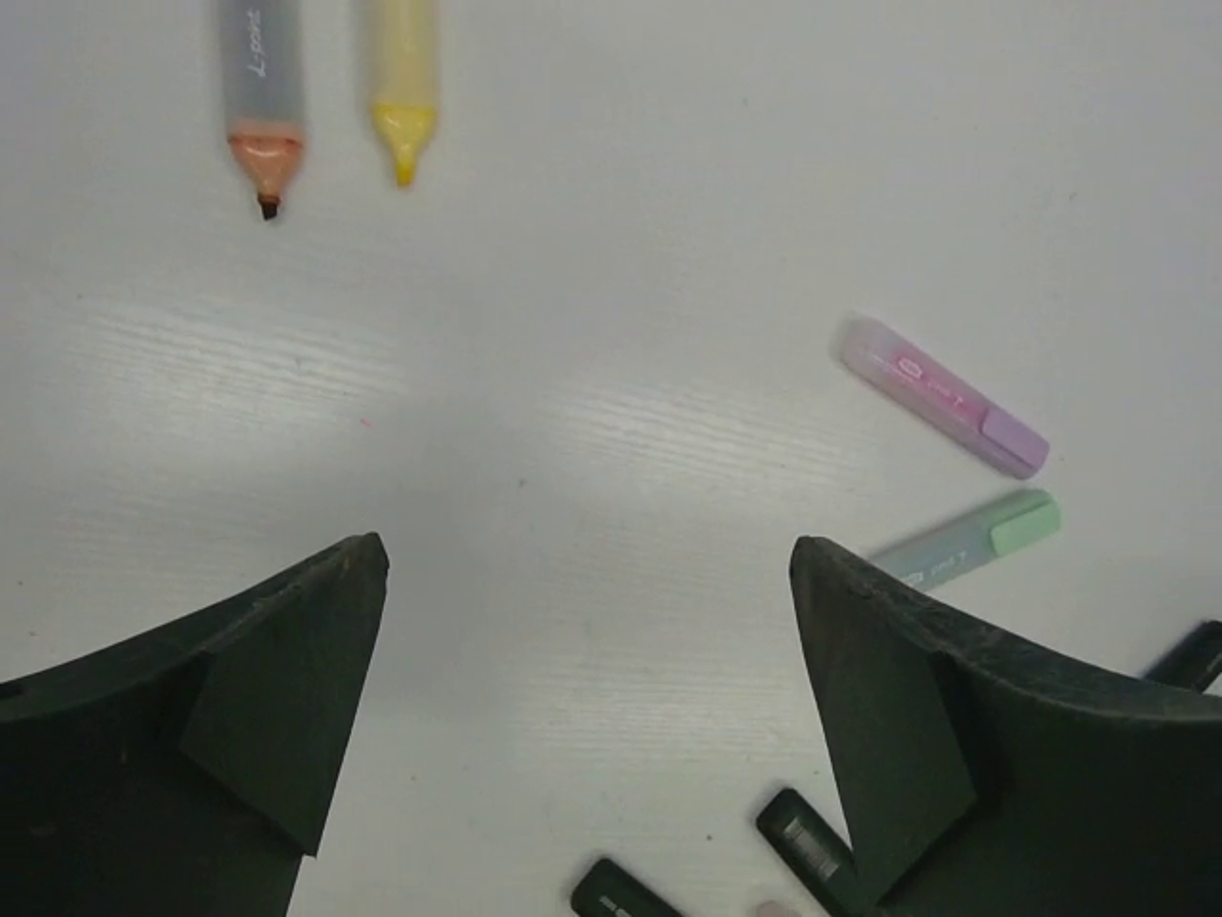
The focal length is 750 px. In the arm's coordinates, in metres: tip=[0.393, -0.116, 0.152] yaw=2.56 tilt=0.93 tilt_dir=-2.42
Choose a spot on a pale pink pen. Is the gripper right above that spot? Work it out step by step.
Pale pink pen: at (902, 371)
Where the gripper would land: (482, 510)
Error right in the picture ≈ 0.180 m
Error up in the picture ≈ 0.055 m
Picture right, in the arm's axes = (cos(yaw), sin(yaw)) = (cos(2.56), sin(2.56)) = (-0.836, 0.549)
Picture up, in the arm's axes = (-sin(yaw), cos(yaw)) = (-0.549, -0.836)
Move = error right × picture right + error up × picture up = 0.180 × (-0.836, 0.549) + 0.055 × (-0.549, -0.836) = (-0.181, 0.053) m
New position = tip + move = (0.393, -0.116) + (-0.181, 0.053) = (0.212, -0.063) m
Length of the move = √((-0.181)² + 0.053²) = 0.189 m
Lined up (within 0.02 m)? 0.189 ≥ 0.02, so no
